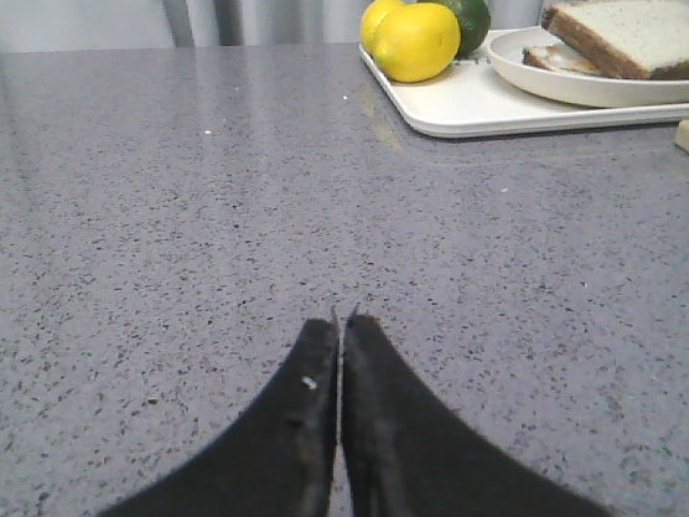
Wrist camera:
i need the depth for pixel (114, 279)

10.7 in

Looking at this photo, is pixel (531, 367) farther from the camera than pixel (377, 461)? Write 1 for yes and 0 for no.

1

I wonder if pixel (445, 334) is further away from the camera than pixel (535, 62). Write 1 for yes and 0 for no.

0

